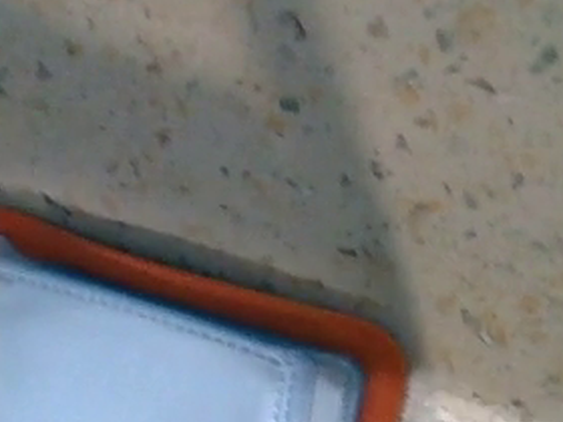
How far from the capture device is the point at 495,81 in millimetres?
99

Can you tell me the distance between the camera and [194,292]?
0.12m

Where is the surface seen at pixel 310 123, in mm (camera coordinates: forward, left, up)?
(109, -4, 12)

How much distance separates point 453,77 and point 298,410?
5.0 cm

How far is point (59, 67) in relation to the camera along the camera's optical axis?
0.401 ft

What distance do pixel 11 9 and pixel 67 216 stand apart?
1.38 inches

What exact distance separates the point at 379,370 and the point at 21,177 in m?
0.07

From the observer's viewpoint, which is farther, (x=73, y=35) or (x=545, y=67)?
(x=73, y=35)

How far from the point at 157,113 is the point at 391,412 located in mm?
55

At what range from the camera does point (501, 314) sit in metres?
0.11

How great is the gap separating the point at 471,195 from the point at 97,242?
59 millimetres

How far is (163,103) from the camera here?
11.7cm

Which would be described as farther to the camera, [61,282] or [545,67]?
[61,282]

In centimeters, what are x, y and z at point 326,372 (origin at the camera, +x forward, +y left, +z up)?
(11.2, -0.6, -2.3)

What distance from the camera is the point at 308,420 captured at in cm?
11.3

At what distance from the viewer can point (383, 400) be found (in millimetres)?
112

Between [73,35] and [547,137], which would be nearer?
[547,137]

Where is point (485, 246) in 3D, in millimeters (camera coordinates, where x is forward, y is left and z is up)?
(104, -25, -5)

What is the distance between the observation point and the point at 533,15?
96 mm

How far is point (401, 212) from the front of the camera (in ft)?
0.35
